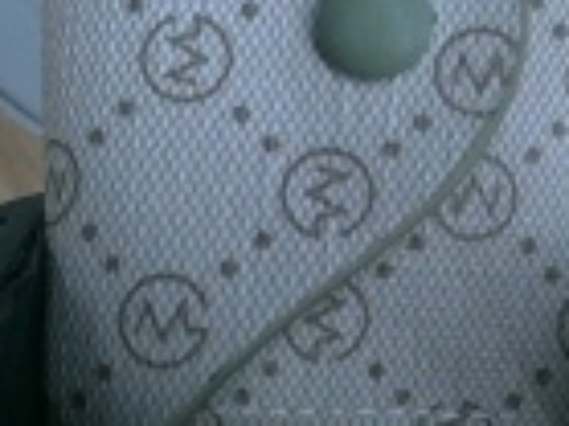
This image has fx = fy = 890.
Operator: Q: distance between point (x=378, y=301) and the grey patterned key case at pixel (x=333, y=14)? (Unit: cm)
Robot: 2.6
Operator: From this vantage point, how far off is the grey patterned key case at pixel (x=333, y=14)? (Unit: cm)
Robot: 7.7
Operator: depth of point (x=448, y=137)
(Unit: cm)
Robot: 8.0
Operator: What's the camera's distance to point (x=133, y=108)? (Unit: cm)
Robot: 7.8
